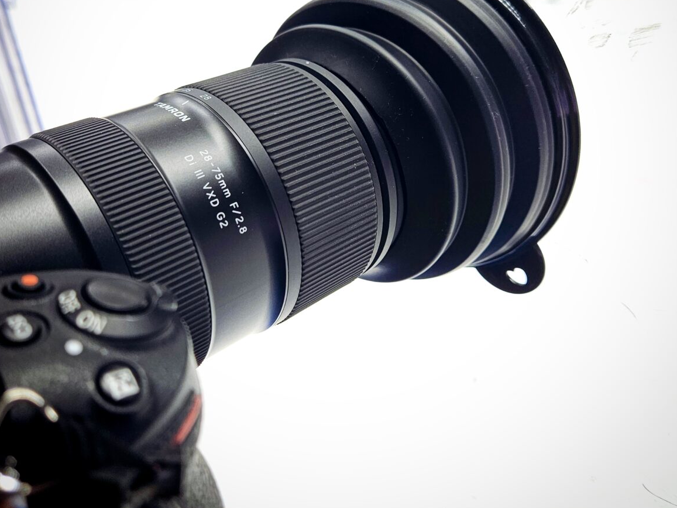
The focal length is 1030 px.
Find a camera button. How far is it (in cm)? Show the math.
Pixel: (117, 296)
Edge pixels: (82, 291), (150, 301)
Size in pixels = sqrt((150 - 82)^2 + (301 - 291)^2) = 69 px
Real size: about 1.7 cm
Distance from the camera = focal length * real size / size in pixels = 1030 * 1.7 / 69 = 25.4 cm
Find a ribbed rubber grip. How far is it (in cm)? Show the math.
Pixel: (310, 168)
Edge pixels: (265, 65), (356, 277)
Size in pixels = sqrt((356 - 265)^2 + (277 - 65)^2) = 231 px
Real size: about 7.4 cm
Distance from the camera = focal length * real size / size in pixels = 1030 * 7.4 / 231 = 33.0 cm
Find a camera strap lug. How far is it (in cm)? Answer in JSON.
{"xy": [7, 478], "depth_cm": 21.6}
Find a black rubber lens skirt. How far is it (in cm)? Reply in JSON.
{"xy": [449, 106], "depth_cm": 34.0}
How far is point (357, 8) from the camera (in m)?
0.36
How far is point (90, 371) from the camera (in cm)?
24.1
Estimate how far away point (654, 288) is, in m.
0.37
